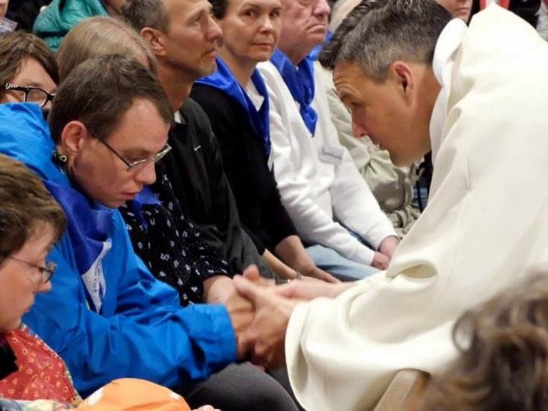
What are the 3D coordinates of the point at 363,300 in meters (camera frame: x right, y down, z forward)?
(0.19, 0.20, 2.36)

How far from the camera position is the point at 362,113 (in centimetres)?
277

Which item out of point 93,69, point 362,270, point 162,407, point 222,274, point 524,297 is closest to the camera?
point 524,297

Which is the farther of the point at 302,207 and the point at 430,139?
the point at 302,207

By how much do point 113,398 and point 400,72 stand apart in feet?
3.44

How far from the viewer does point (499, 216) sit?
223 cm

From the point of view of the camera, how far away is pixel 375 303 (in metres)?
2.33

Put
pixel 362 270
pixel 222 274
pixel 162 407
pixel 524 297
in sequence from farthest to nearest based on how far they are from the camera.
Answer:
pixel 362 270
pixel 222 274
pixel 162 407
pixel 524 297

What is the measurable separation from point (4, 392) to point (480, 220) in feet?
3.21

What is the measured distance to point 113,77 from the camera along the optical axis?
2.61m

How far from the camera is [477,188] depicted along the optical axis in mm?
2244

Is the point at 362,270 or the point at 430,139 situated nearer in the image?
the point at 430,139

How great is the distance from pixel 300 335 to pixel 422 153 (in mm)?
600

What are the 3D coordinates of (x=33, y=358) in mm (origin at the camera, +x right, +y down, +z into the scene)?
(-474, 301, 2232)

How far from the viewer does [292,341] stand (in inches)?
96.7

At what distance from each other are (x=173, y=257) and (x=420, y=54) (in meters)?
0.94

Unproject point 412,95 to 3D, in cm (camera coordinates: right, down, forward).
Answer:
(32, -25, 264)

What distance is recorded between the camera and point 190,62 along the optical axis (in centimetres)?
366

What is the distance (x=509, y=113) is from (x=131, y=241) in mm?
1164

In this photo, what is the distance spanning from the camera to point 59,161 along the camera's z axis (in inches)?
101

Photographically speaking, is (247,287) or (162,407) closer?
(162,407)

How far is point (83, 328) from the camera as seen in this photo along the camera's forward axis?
2477 millimetres

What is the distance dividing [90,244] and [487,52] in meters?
0.97
